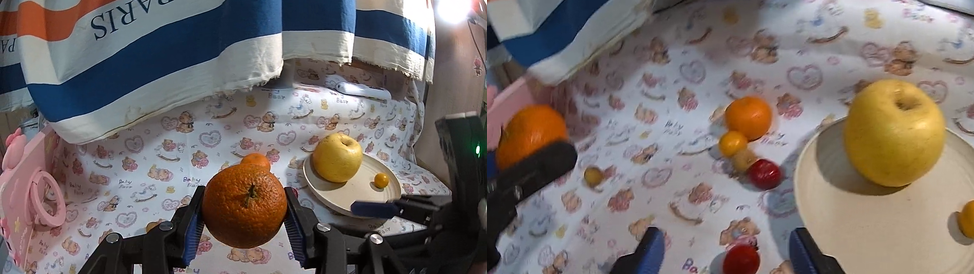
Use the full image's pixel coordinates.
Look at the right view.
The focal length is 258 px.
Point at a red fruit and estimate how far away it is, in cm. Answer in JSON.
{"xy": [765, 173], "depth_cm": 21.5}
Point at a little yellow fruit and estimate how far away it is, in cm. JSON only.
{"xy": [732, 143], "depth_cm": 24.7}
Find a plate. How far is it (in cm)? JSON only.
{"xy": [894, 260], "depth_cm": 14.2}
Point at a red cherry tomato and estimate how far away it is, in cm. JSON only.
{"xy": [741, 263], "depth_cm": 15.7}
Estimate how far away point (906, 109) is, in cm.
15.2
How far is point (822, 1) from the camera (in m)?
0.179
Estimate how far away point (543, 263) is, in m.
0.202
